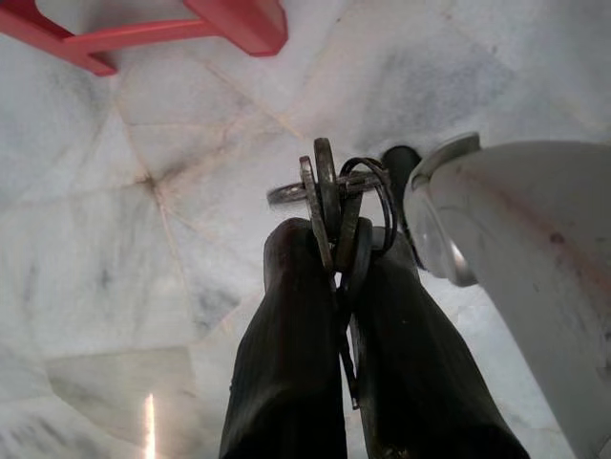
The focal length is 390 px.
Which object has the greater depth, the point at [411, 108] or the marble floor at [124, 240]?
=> the marble floor at [124, 240]
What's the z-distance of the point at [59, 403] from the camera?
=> roughly 845 mm
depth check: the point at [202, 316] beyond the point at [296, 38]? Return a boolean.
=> true
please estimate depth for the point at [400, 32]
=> roughly 553 mm
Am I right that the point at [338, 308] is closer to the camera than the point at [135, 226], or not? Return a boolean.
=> true
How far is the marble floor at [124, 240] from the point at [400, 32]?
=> roughly 581 mm
